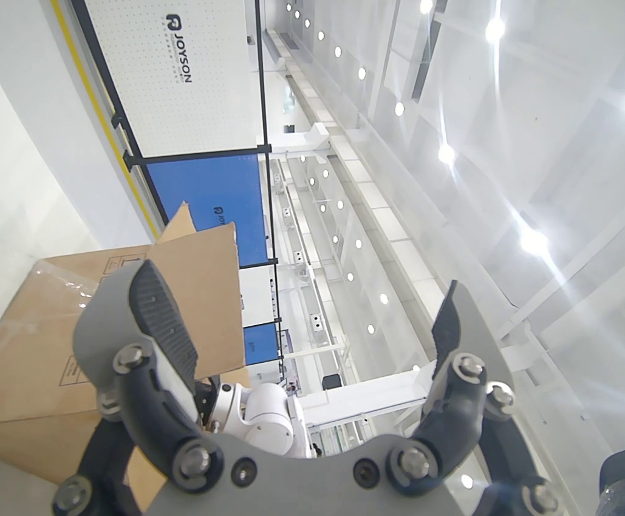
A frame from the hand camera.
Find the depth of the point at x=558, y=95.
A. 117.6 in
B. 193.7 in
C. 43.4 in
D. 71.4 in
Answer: A
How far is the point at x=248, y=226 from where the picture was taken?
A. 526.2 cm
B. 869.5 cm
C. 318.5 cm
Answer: C
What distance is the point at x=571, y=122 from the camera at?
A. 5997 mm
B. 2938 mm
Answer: B
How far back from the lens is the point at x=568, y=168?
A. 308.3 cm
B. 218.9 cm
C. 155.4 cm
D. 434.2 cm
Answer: A
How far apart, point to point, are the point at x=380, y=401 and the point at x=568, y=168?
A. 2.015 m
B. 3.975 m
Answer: B
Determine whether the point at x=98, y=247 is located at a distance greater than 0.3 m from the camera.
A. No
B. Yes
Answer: B
